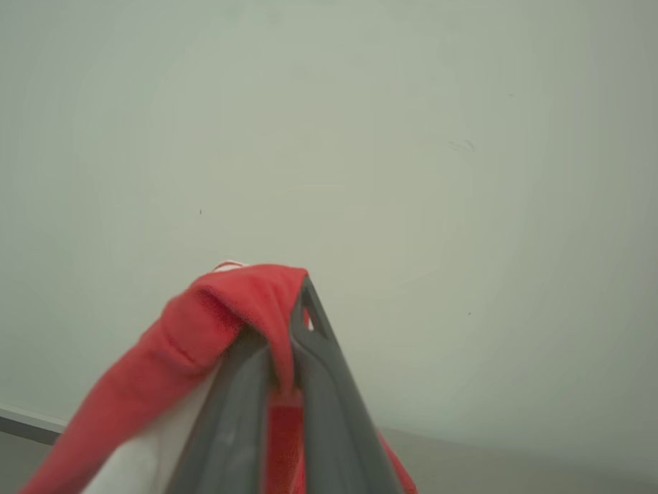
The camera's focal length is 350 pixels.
1. distance from camera to the point at [501, 325] (cm)? Roughly is fine. Format: JSON
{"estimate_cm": 70}
2. distance from camera to the point at [80, 44] (cm)? Roughly is fine. Format: JSON
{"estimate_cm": 59}
3. distance from camera to the point at [568, 336] (cm)? Roughly is fine. Format: JSON
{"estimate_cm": 71}
4. distance from camera to the point at [625, 436] (cm)? Roughly is fine. Format: JSON
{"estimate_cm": 75}
5. distance from camera to the point at [520, 65] (cm)? Roughly is fine. Format: JSON
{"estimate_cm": 63}
6. distance from camera to the point at [636, 38] (cm)? Roughly is fine. Format: JSON
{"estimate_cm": 62}
